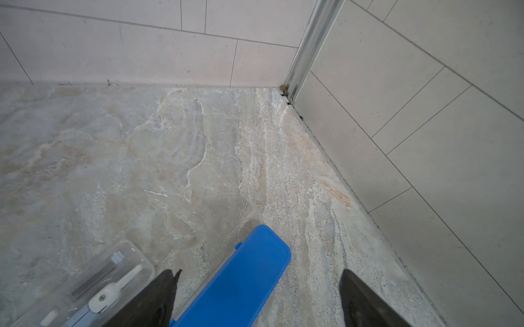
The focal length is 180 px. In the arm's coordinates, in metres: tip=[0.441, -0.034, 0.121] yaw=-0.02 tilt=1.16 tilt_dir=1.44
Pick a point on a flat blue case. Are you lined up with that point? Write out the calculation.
Flat blue case: at (241, 280)
Spot straight below the gripper: (231, 297)
Gap right in the image: about 0.009 m
Gap up in the image: about 0.013 m
Image right, in the arm's axes = (cos(yaw), sin(yaw)) = (cos(-0.02), sin(-0.02)) = (1.000, -0.020)
Image up, in the arm's axes = (-sin(yaw), cos(yaw)) = (0.020, 1.000)
Move = gap right * image right + gap up * image up = 0.009 * (1.000, -0.020) + 0.013 * (0.020, 1.000) = (0.009, 0.013) m
New position = tip + move = (0.441, -0.034) + (0.009, 0.013) = (0.450, -0.021) m
Distance to move = sqrt(0.009^2 + 0.013^2) = 0.016 m
Lined up (within 0.02 m)? 0.016 < 0.02, so yes
